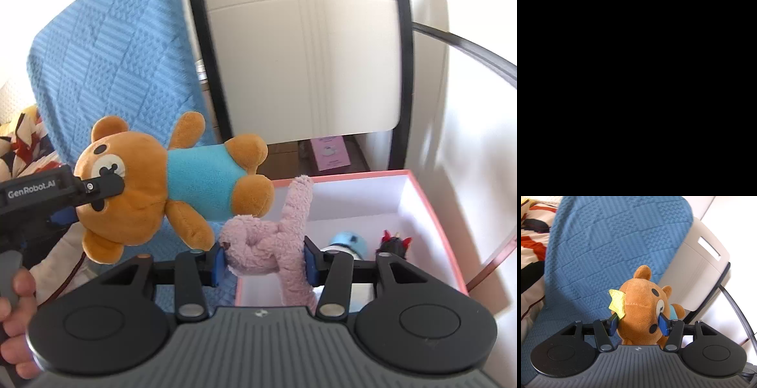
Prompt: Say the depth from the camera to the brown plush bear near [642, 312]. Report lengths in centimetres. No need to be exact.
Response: 13 centimetres

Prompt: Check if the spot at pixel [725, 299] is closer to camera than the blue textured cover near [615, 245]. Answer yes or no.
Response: No

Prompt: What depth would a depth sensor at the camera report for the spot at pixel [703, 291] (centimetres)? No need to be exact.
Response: 46 centimetres

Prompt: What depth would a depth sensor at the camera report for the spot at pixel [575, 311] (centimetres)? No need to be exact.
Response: 38 centimetres

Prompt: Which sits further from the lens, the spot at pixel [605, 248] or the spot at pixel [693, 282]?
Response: The spot at pixel [693, 282]

